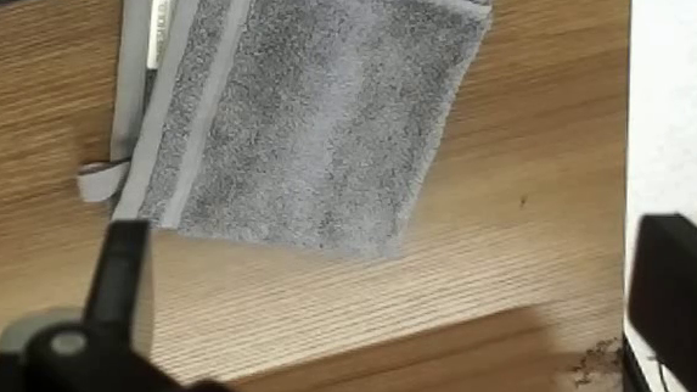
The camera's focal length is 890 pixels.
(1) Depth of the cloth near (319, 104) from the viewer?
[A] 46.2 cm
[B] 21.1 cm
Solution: [A]
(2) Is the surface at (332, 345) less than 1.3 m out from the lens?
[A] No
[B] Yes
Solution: [B]
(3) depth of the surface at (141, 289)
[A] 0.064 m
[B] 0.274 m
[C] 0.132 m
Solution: [C]
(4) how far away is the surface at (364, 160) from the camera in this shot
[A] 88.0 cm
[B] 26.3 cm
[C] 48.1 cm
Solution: [C]
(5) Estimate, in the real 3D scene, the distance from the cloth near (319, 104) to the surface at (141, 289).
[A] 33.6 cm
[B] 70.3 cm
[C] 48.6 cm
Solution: [A]
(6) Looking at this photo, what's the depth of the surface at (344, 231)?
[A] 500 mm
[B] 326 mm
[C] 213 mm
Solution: [A]
